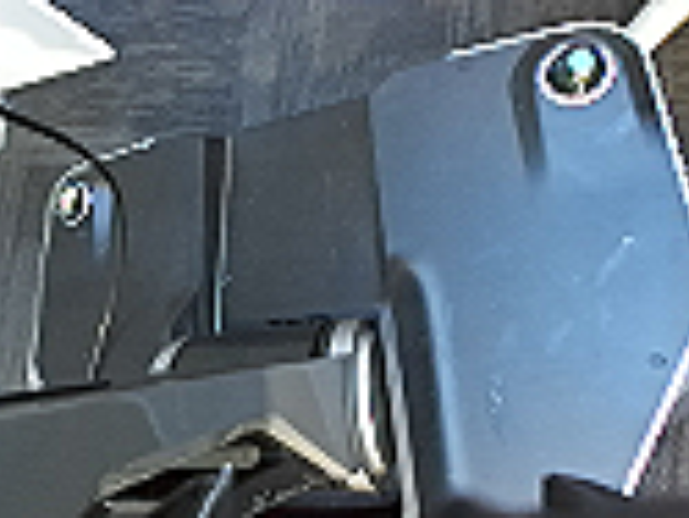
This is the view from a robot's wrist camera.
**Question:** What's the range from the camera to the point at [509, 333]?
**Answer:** 383 mm

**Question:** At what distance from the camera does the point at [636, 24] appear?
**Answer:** 621 mm

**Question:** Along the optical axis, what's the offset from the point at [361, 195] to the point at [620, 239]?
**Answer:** -109 mm

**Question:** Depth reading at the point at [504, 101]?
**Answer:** 432 mm

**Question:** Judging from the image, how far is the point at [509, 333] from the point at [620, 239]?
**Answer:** 107 mm

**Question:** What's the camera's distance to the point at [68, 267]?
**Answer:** 547 mm

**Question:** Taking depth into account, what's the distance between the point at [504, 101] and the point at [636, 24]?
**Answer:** 326 mm

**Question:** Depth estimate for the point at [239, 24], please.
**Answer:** 848 mm

